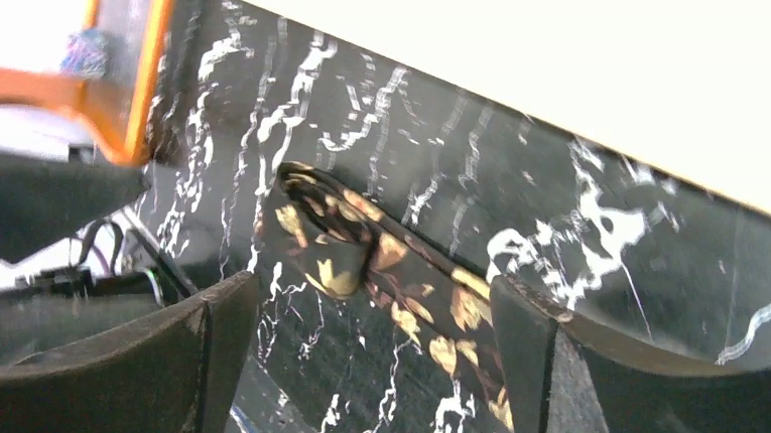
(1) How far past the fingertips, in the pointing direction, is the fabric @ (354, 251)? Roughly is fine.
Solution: The fabric @ (354, 251) is 0.07 meters ahead.
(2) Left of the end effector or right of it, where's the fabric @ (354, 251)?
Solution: Left!
